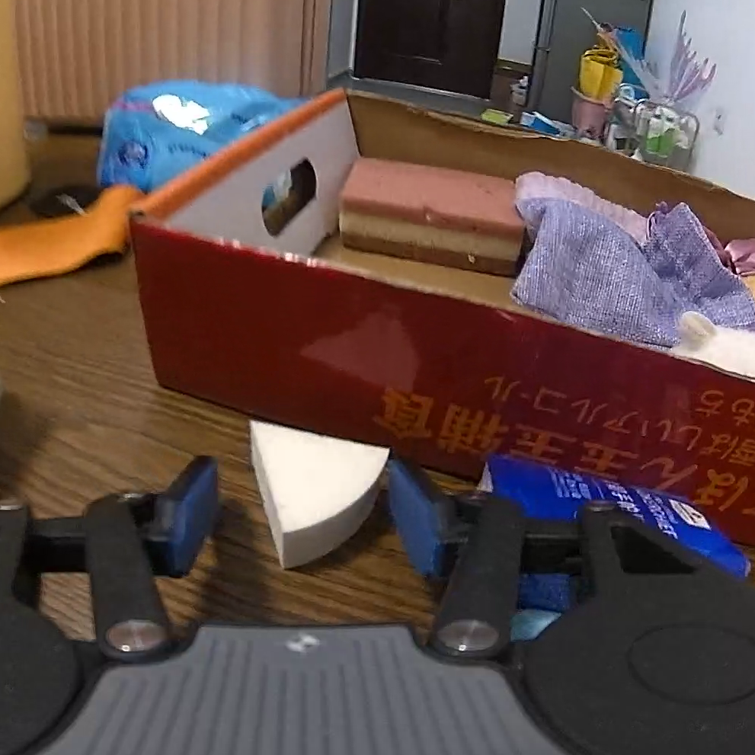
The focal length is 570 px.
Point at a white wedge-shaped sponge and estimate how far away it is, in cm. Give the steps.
Pixel: (315, 491)
Edges: (291, 568), (320, 435)
Apparent size = √((320 - 291)² + (568 - 435)²) = 136 px
Actual size ≈ 4.0 cm
Depth = focal length × actual size / apparent size = 570 × 4.0 / 136 = 16.8 cm
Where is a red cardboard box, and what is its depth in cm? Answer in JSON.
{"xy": [380, 335], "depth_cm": 16.2}
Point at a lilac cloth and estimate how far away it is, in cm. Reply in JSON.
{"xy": [601, 267], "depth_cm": 23.5}
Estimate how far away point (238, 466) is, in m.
0.185
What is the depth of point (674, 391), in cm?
13.4
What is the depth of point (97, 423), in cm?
19.6
